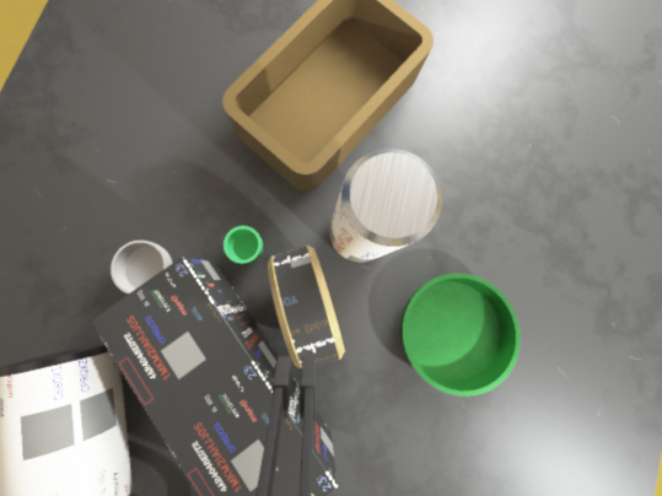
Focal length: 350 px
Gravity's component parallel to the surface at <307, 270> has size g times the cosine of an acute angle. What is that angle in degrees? 57
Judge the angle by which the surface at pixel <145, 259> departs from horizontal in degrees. 0
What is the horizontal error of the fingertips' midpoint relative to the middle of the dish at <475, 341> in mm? 127
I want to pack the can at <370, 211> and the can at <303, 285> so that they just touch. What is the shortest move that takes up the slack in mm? 18
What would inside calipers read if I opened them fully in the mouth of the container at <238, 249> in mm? 26
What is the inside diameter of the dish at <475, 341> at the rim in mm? 87
